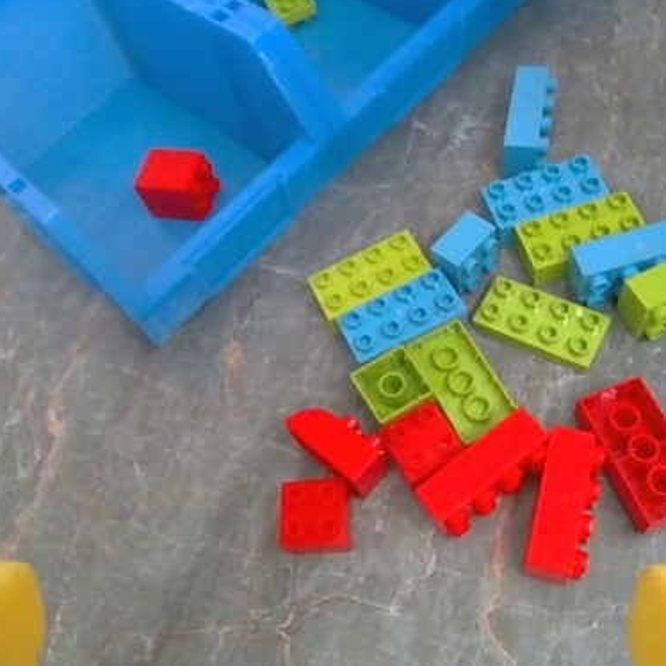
Shifting my gaze from the red lego seen at (659, 481) to the small red studded plastic brick seen at (316, 504) in this shot, do my eyes move right or left?
Answer: left
Sweeping a vertical line from the image's left edge toward its right, would it reach the small red studded plastic brick seen at (316, 504) before the red lego seen at (659, 481)?
Answer: yes
